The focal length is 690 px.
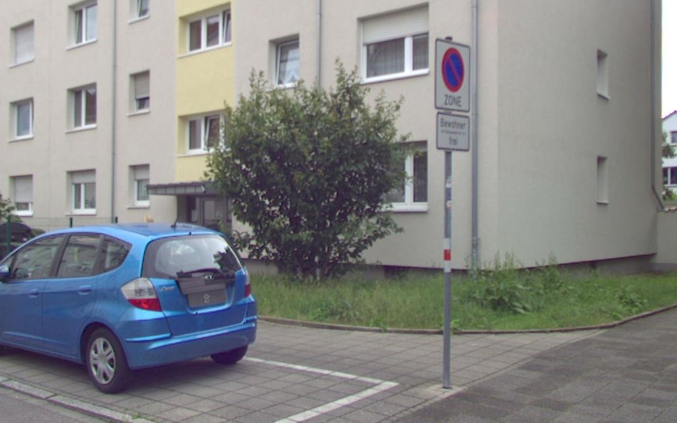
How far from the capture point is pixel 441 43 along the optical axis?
232 inches

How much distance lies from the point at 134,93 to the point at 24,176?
21.7 feet

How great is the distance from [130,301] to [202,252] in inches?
58.7

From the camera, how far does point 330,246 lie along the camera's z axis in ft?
40.2

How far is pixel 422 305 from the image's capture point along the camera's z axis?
32.4 ft

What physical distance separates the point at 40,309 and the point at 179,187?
10.8m

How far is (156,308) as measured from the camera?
19.0 ft

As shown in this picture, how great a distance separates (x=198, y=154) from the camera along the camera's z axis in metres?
18.8

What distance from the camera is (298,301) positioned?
10.6 m

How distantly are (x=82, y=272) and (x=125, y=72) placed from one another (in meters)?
14.8

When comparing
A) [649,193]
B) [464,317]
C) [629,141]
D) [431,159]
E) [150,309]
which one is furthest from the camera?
[649,193]

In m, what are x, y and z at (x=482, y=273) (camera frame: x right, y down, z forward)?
(2.61, 1.11, 13.02)

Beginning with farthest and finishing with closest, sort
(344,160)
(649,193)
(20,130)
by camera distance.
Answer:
(20,130)
(649,193)
(344,160)

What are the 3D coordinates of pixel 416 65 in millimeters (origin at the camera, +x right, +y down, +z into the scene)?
(1644, -3070, 15157)

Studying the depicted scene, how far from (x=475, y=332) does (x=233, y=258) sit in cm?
373

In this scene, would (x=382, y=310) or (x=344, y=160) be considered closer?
(x=382, y=310)

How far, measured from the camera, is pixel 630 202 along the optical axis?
810 inches

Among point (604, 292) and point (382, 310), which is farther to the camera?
point (604, 292)

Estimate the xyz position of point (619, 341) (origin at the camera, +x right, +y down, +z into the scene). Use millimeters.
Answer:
(3336, 1528, 8702)

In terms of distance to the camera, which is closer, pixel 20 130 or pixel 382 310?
pixel 382 310

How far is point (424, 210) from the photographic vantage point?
1457cm

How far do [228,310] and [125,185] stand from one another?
48.8 feet

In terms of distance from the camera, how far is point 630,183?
20615 millimetres
